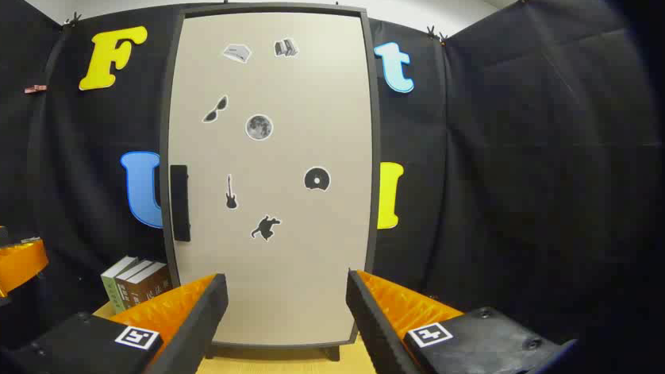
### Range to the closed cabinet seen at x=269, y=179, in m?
0.401m.

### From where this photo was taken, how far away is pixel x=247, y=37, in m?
0.364m.

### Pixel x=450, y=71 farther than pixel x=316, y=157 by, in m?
0.460m.

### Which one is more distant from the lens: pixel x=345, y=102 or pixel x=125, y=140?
Pixel x=125, y=140.

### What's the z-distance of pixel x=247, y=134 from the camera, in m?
0.386m.

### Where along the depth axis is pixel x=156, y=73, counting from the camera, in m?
0.686m.

